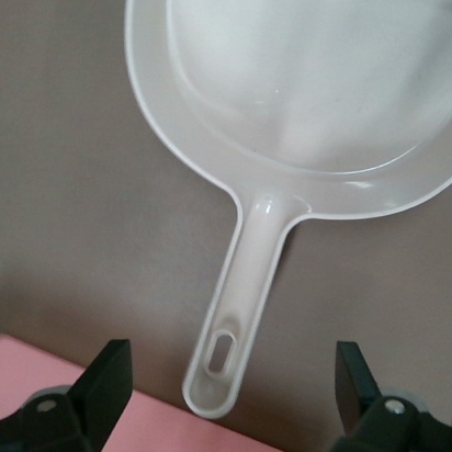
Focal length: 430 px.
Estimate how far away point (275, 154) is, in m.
0.283
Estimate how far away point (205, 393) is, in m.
0.254
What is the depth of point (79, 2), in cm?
27.9
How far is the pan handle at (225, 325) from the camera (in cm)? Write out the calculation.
Real span ≈ 13.4 cm
Edge pixels: (193, 410), (276, 197)
Span in the image = √((276 − 193)² + (410 − 197)²) = 229 px
Distance from the camera = focal length × real span ÷ span in the image = 430 × 13.4 ÷ 229 = 25.2 cm
